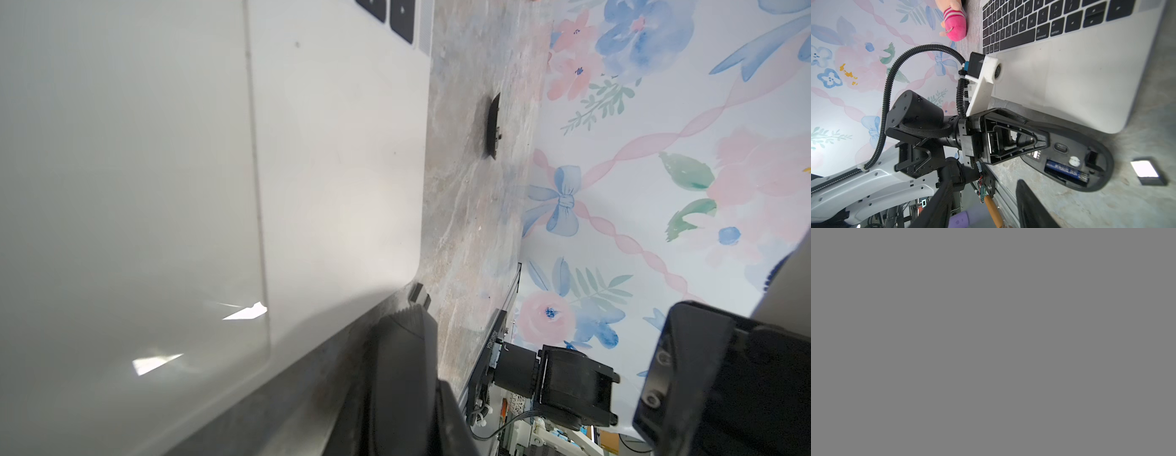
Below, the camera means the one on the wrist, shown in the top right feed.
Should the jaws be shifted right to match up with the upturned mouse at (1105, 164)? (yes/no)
Yes
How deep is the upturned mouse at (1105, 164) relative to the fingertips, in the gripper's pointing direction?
2.6 cm
